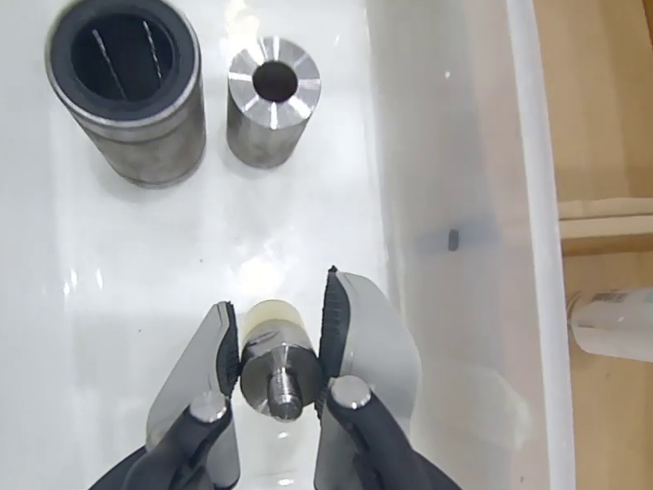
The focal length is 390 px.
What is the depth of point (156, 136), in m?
0.139
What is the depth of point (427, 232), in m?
0.185
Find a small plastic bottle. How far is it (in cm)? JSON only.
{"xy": [651, 333], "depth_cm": 18.1}
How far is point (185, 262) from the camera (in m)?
0.199
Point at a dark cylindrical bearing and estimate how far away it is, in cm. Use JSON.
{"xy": [124, 62], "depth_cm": 14.9}
